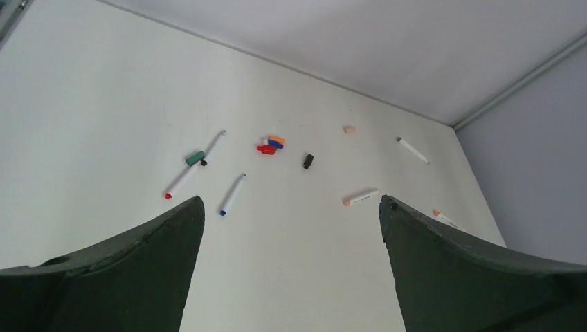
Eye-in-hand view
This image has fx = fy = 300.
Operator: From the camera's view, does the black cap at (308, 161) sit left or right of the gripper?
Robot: right
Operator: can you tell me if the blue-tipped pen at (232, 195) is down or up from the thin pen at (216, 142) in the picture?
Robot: down
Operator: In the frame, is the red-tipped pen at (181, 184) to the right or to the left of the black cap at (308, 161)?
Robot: left
